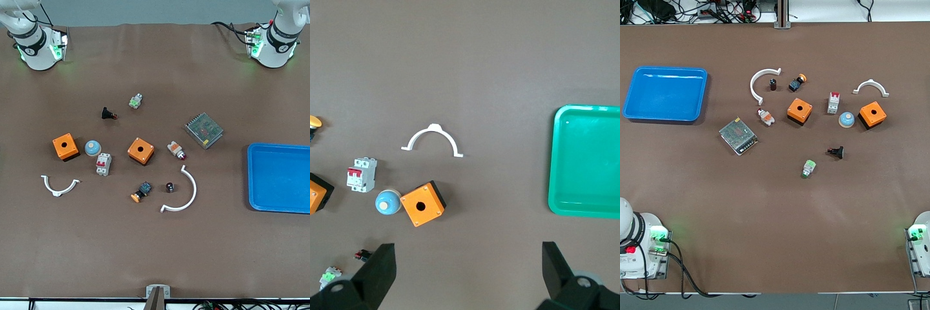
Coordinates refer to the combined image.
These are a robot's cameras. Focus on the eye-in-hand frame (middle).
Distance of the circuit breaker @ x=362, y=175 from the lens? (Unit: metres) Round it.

~0.60 m

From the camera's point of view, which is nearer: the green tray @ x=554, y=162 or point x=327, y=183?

The green tray @ x=554, y=162

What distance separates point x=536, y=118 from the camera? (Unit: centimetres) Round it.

~59 cm

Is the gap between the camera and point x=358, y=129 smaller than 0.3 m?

No

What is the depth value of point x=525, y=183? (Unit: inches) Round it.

~24 in

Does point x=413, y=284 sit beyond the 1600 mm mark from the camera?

No

